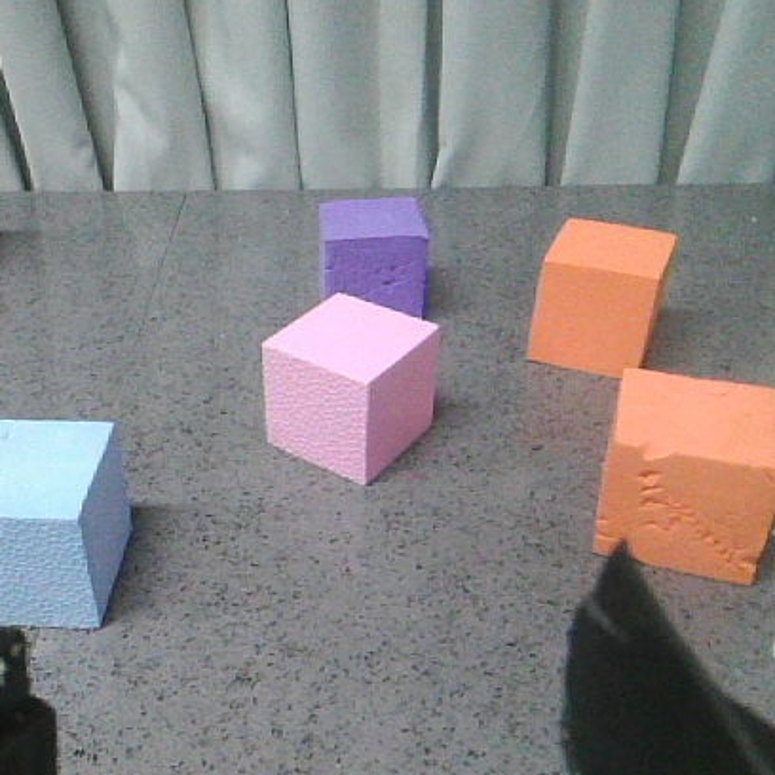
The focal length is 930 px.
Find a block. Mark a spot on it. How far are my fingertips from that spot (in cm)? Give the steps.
Where the fingertips would meet: pixel (306, 688), depth ≈ 11.7 cm
Block: pixel (696, 458), depth ≈ 35.9 cm
Forward = object depth − fingertip depth = 35.9 − 11.7 = 24.2 cm
Right of the fingertips ≈ 15.5 cm
Down from the fingertips ≈ -2.2 cm
Distance = √(forward² + right² + down²) = √(24.2² + 15.5² + (-2.2)²) = 28.8 cm
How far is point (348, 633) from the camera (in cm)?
37.0
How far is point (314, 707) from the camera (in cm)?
34.2
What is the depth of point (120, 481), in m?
0.40
